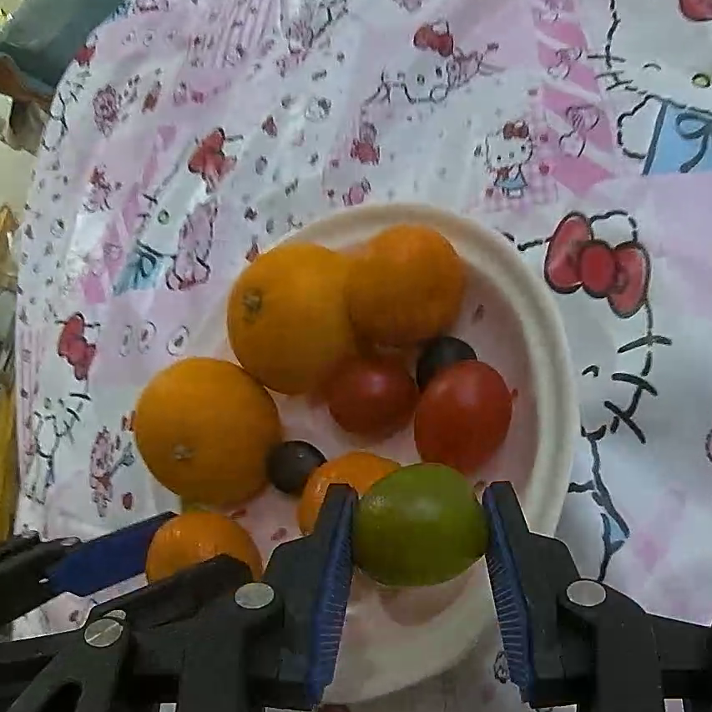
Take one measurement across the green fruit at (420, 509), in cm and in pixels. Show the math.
Actual size ≈ 2.8 cm
Edge pixels: (420, 463), (420, 585)
Size in the image = 585 − 463 = 122 px
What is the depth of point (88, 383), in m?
0.292
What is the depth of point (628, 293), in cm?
16.0
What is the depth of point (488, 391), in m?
0.159
